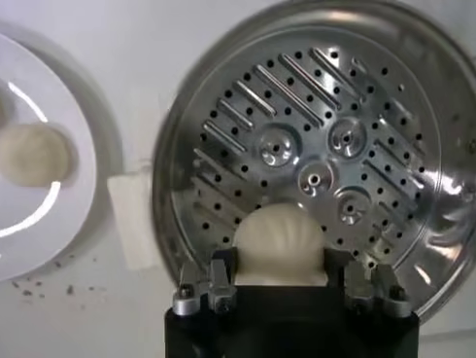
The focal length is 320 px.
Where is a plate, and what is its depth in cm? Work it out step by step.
Pixel: (17, 224)
Endpoints: (23, 48), (23, 273)
Apparent size = 273 - 48 = 225 px
Physical size: about 28.5 cm
Distance from the camera = focal length * physical size / apparent size = 320 * 28.5 / 225 = 40.5 cm
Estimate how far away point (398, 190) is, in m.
0.348
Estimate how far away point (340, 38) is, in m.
0.296
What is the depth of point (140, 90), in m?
0.418
